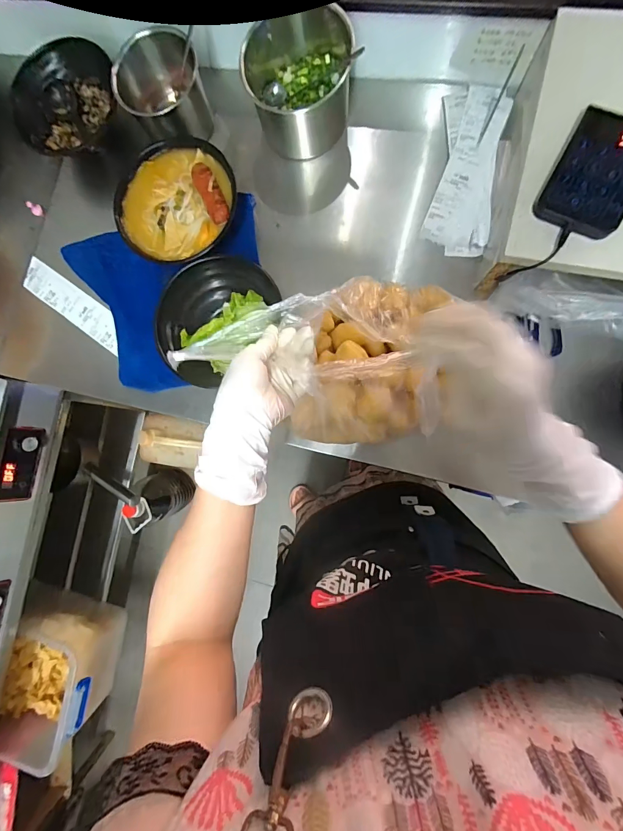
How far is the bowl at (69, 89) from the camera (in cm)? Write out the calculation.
Edges: (64, 37), (64, 155)
True span ≈ 20.1 cm
Span in the image = 155 - 37 = 118 px
Focal length ≈ 360 px
Distance = focal length * true span / span in the image = 360 * 20.1 / 118 = 61.3 cm
